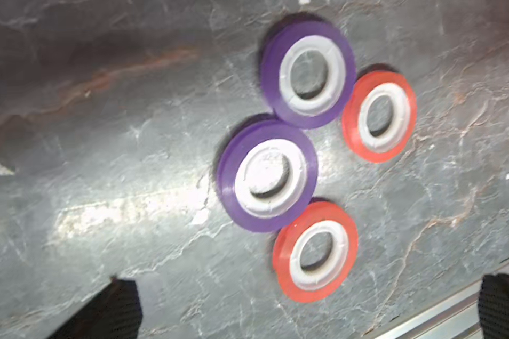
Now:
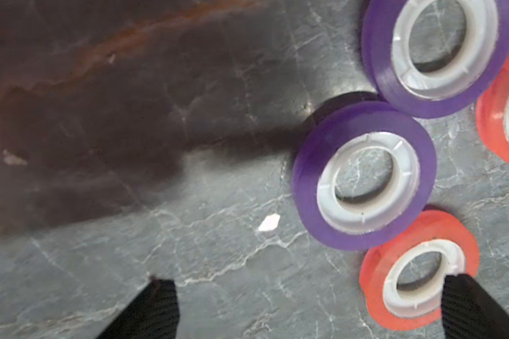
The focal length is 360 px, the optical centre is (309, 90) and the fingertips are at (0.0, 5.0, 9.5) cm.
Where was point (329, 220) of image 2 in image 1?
[246, 209]
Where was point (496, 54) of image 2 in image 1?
[347, 86]
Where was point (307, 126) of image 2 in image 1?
[226, 139]
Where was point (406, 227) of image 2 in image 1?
[302, 212]
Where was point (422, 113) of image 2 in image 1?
[304, 125]
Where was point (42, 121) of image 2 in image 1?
[31, 140]
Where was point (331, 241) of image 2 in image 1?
[248, 227]
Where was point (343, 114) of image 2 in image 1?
[251, 129]
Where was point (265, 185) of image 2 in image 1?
[196, 185]
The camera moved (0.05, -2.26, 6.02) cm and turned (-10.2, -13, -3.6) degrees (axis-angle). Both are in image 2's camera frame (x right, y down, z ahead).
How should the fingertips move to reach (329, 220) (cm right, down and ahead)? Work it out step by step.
Same point in image 1: (246, 209)
Lens distortion: small
With the camera's turn undone = (246, 209) rotated by (10.2, 13, 3.6) degrees = (324, 138)
Disparity in y = 138 - 220 = -82 px
Pixels from centre = 138 - 90 = 48 px
Depth = (focal length × move down - pixels from centre × move ahead) / disparity = (360 × (-2.26) - 48 × 6.02) / (-82) = (-813.6 - 288.96) / (-82) = -1102.56 / (-82) = 13.4 cm
Right of the camera ≈ 0.7 cm
Down from the camera ≈ 4.5 cm
Offset = (right, down, depth) - fingertips = (0.7, 4.5, 13.4) - (0.0, 5.0, 9.5) = (0.7, -0.5, 3.9) cm
Would the fingertips close on that exact spot? no
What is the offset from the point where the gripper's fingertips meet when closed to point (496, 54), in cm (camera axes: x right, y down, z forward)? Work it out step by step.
Same point in image 1: (347, 86)
Lens distortion: small
With the camera's turn undone = (347, 86) rotated by (10.2, 13, 3.6) degrees = (437, 24)
Disparity in x = 437 - 496 = -59 px
Pixels from centre = 437 - 309 = 128 px
Depth = (focal length × move right - pixels from centre × move ahead) / disparity = (360 × 0.05 - 128 × 6.02) / (-59) = (18 - 770.56) / (-59) = -752.56 / (-59) = 12.8 cm
Right of the camera = (x - centre x) × depth / focal length = (496 - 309) × 12.8 / 360 = 6.6 cm
Down from the camera = (y - centre y) × depth / focal length = (54 - 90) × 12.8 / 360 = -1.3 cm
Offset = (right, down, depth) - fingertips = (6.6, -1.3, 12.8) - (0.0, 5.0, 9.5) = (6.6, -6.3, 3.3) cm
Would the fingertips close on that exact spot? no
